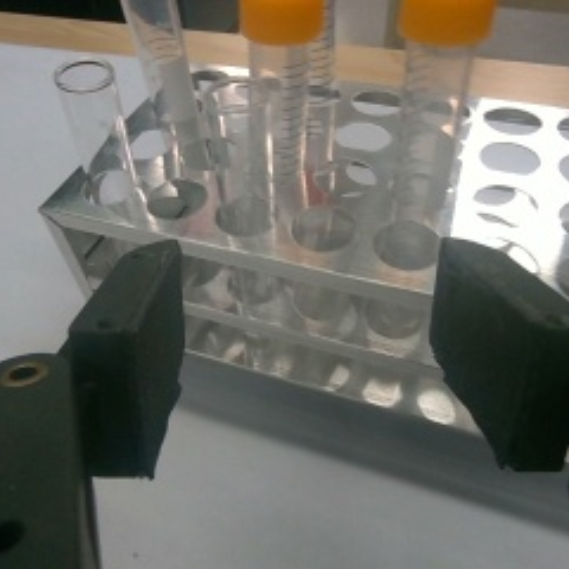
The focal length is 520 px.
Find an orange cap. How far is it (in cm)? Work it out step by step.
Location: (285, 24)
Edge pixels: (240, 22), (321, 22)
Apparent span = 321 - 240 = 81 px
Physical span ≈ 2.0 cm
Distance from the camera = focal length × physical span / apparent span = 520 × 2.0 / 81 = 12.8 cm
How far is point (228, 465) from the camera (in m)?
0.176
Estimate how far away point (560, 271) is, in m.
0.129
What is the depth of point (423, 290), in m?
0.130
